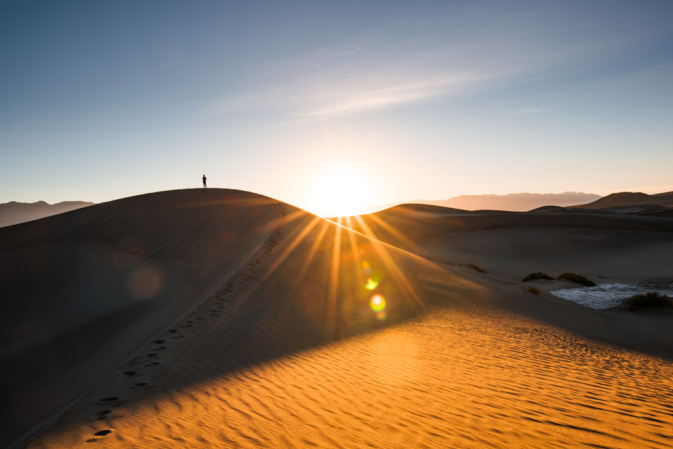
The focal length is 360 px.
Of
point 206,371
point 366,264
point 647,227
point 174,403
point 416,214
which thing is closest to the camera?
point 174,403

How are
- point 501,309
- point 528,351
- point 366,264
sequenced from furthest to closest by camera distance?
point 366,264 > point 501,309 > point 528,351

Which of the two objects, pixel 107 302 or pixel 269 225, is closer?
pixel 107 302

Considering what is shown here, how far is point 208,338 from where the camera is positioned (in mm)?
7250

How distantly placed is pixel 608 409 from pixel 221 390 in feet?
17.2

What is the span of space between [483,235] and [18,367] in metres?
36.4

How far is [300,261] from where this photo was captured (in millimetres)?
13695

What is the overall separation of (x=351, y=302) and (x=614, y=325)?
787 centimetres

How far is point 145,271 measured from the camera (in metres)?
14.9

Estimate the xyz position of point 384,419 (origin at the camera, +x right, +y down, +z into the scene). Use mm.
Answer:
(580, 2344, 4363)

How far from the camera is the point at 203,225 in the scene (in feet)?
62.8

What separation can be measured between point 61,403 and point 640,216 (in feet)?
149

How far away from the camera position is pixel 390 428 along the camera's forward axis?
4148 mm

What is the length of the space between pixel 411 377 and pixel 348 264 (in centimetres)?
891

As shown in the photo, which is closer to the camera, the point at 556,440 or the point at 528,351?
the point at 556,440

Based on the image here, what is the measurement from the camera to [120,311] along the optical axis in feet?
37.5

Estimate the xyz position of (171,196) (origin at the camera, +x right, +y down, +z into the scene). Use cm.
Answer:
(-1090, -183, 2406)

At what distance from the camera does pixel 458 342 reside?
802 centimetres

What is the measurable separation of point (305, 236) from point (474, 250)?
2097 centimetres

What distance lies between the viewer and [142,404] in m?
4.72

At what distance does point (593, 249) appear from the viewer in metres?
29.5

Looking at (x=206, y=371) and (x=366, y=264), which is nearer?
(x=206, y=371)

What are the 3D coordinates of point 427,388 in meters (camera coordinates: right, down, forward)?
(1.36, 2.44, 5.41)
